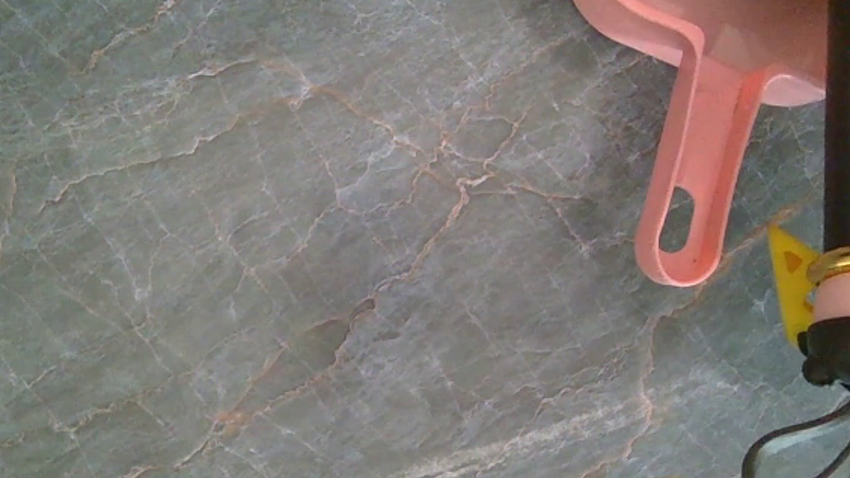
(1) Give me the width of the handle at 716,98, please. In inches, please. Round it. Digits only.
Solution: 1
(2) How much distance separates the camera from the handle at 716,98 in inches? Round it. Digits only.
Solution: 8
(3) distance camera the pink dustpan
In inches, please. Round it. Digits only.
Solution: 9
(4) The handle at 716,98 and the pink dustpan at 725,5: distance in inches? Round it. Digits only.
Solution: 2
